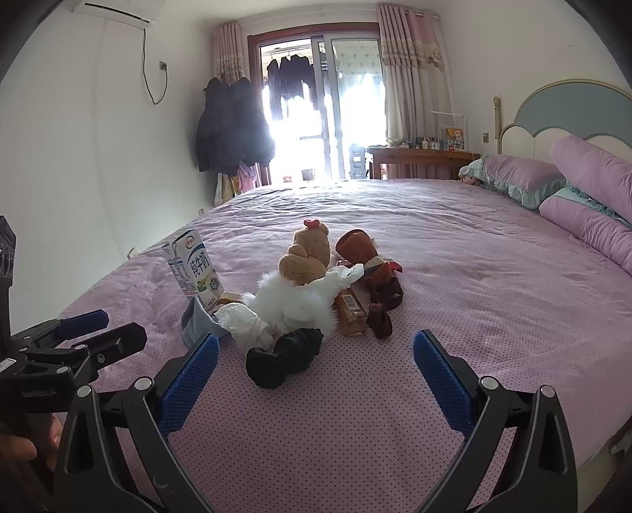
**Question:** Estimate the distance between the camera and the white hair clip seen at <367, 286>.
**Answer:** I don't see a white hair clip.

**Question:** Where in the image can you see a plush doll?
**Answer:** <304, 276>

